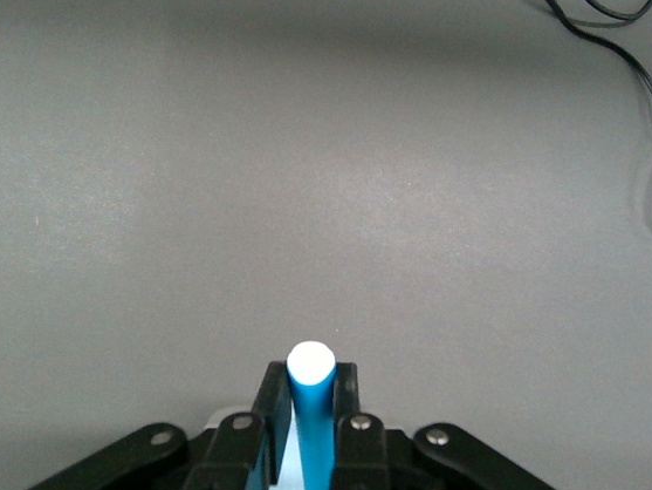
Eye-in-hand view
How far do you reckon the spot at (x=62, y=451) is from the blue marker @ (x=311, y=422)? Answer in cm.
22.1

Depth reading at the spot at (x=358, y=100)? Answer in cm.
33.5

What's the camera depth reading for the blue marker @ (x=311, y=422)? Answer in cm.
15.1

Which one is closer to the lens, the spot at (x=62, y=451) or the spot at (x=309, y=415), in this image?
spot at (x=309, y=415)

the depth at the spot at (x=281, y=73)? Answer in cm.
33.5

